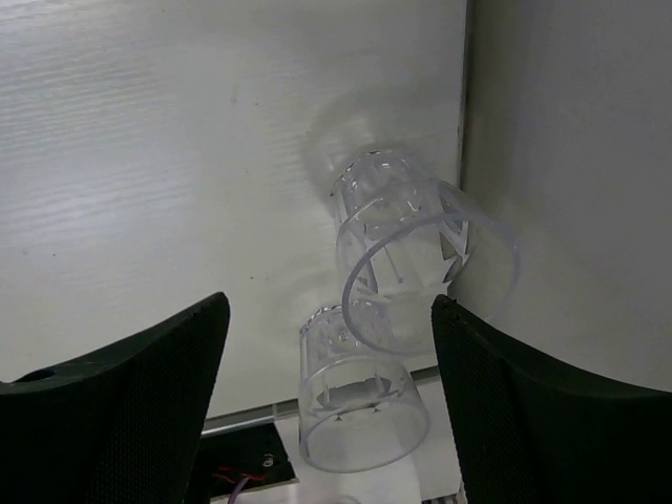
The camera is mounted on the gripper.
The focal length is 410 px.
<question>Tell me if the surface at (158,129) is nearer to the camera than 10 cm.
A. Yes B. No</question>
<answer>B.</answer>
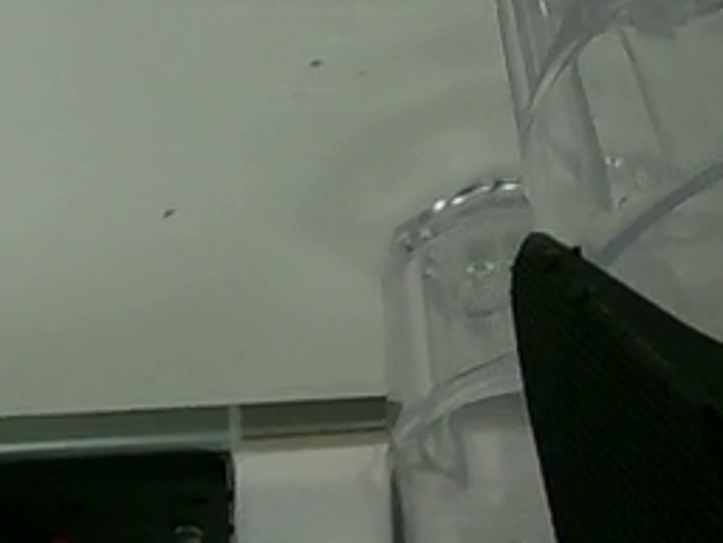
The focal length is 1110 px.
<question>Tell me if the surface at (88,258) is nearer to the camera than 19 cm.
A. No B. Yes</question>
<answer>A.</answer>
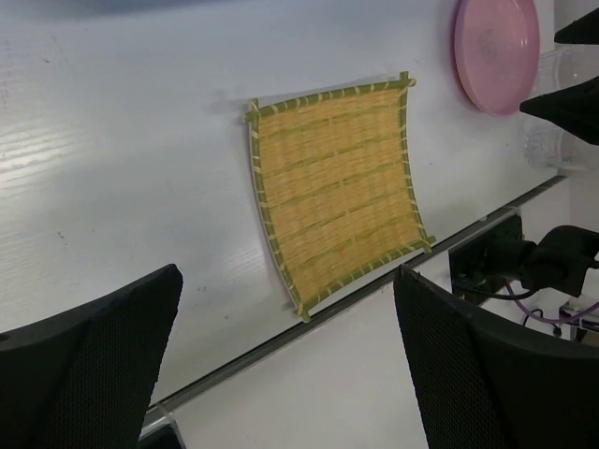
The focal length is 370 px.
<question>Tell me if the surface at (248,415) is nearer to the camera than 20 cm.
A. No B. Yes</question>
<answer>A.</answer>
